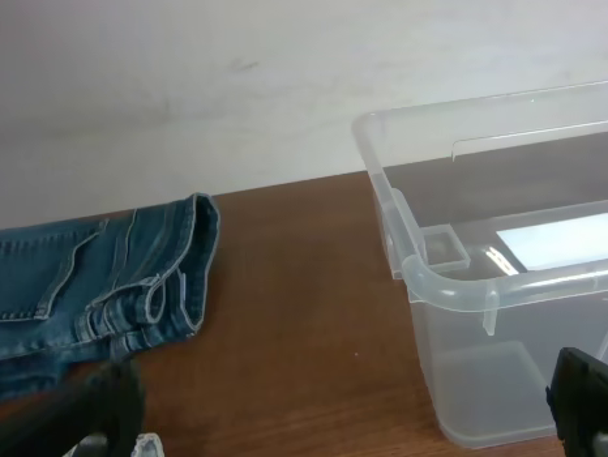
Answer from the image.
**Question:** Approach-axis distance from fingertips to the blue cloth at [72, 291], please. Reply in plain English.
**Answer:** Looking down the gripper's axis, the fingertips are behind the blue cloth at [72, 291] by 0.233 m.

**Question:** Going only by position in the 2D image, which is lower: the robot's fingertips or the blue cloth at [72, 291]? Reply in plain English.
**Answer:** The robot's fingertips are lower in the 2D image.

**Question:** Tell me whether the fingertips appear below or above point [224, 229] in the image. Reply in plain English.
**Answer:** In the image, the fingertips are below point [224, 229].

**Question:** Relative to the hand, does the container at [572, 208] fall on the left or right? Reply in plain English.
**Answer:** Measured against the claw, the container at [572, 208] lies right.

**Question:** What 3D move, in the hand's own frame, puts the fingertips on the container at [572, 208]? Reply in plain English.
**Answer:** In the gripper's own frame, the offset from the fingertips to the container at [572, 208] is 0.240 m right, 0.115 m down and 0.349 m forward.

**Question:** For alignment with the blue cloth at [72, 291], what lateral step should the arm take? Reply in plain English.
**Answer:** For the fingers to line up with the blue cloth at [72, 291], the hand should shift 0.244 m left.

